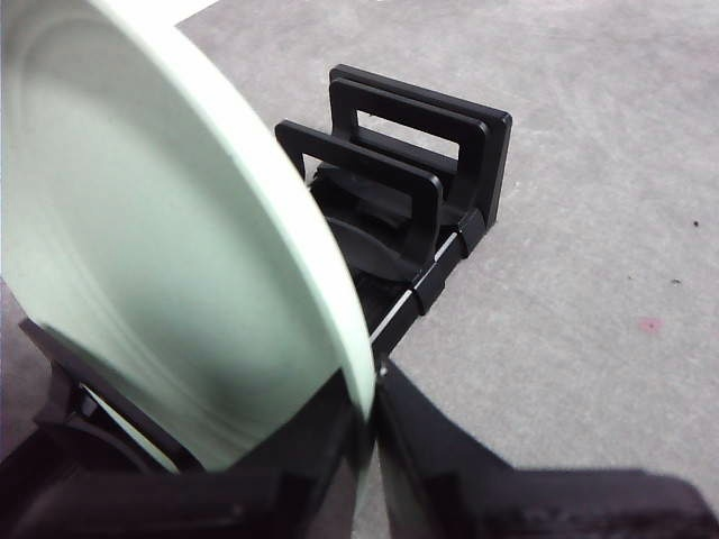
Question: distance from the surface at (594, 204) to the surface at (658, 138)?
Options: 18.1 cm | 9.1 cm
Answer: 9.1 cm

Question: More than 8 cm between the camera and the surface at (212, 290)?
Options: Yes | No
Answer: Yes

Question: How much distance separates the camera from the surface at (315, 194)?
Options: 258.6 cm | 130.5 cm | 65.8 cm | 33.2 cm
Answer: 33.2 cm

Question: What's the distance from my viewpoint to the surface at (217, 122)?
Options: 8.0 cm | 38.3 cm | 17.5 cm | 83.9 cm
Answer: 8.0 cm

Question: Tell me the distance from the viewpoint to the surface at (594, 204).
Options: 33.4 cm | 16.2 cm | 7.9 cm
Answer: 33.4 cm

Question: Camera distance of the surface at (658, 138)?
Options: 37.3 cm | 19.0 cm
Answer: 37.3 cm

